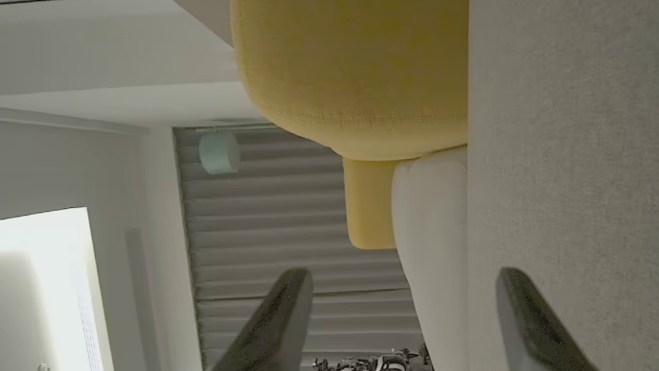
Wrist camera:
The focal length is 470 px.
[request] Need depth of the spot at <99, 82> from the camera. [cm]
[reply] Close to 211.9 cm.
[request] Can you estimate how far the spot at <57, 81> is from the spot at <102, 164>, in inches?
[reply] Approximately 60.9 in.
